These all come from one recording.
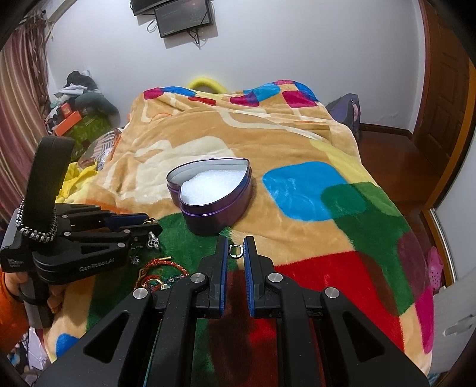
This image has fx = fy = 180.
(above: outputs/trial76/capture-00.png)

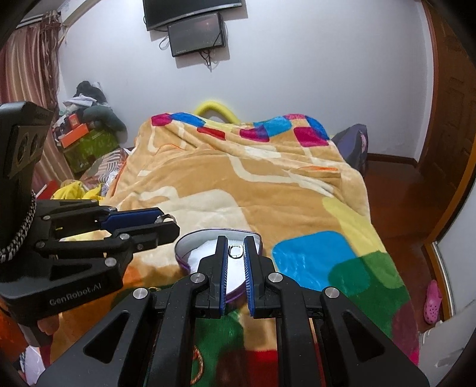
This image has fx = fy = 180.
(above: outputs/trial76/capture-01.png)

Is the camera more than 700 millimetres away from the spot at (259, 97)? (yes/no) Yes
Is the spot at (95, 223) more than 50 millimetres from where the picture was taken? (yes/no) Yes
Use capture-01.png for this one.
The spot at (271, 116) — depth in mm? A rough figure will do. 1301
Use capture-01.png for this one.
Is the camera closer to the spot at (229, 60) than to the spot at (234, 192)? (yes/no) No
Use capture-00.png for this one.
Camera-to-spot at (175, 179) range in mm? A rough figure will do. 216
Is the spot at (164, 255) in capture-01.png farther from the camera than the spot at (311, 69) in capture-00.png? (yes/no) No
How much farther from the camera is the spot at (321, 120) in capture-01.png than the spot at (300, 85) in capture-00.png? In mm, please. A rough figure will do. 647
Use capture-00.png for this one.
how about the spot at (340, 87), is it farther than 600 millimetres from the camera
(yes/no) Yes
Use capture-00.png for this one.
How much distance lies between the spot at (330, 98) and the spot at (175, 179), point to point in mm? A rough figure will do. 1532
